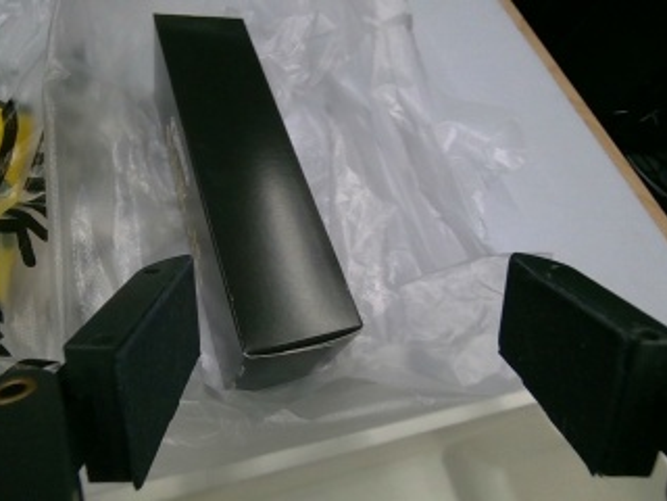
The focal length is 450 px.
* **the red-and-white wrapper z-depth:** Red-and-white wrapper not visible.
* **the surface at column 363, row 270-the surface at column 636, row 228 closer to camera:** The surface at column 363, row 270.
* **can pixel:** Not in view.
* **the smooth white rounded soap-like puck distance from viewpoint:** No smooth white rounded soap-like puck visible.
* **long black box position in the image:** column 257, row 207
